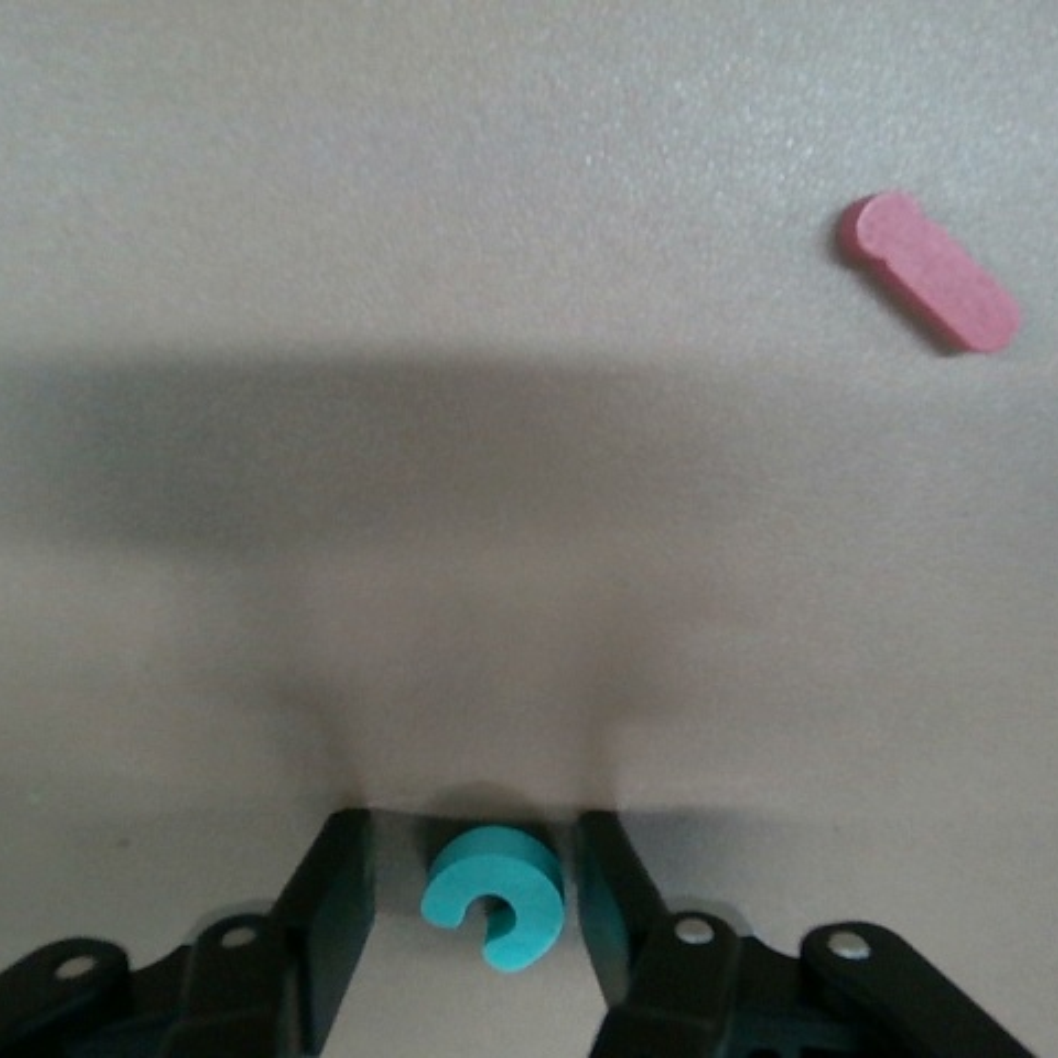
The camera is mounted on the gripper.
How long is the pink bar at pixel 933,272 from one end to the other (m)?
0.031 metres
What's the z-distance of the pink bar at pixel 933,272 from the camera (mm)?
119 millimetres
